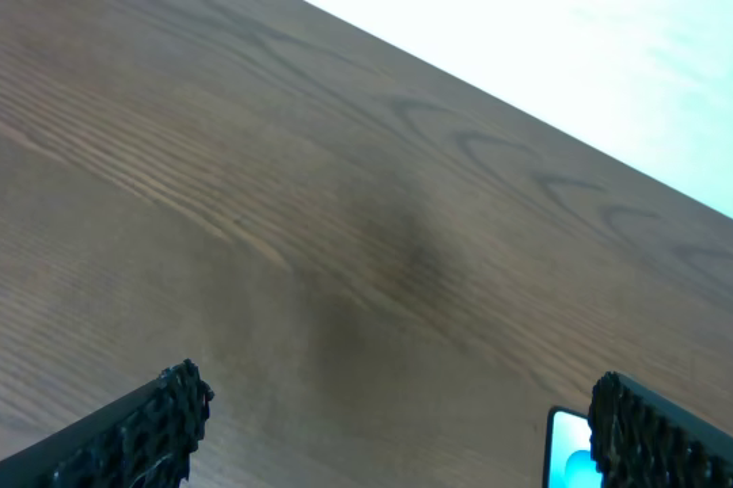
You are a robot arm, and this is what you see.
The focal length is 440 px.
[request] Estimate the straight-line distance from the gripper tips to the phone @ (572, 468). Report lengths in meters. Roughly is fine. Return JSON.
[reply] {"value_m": 0.36}
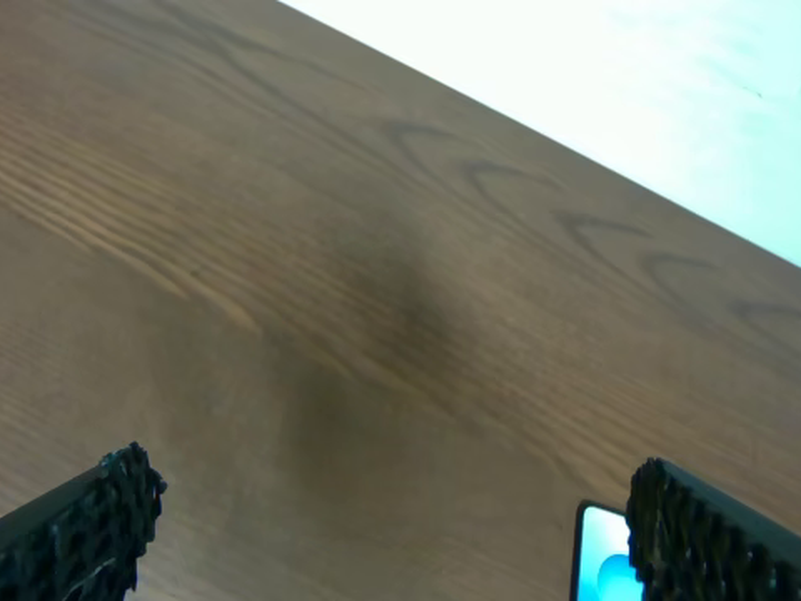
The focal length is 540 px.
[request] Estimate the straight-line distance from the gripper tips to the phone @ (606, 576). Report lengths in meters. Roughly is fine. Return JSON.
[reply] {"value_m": 0.36}
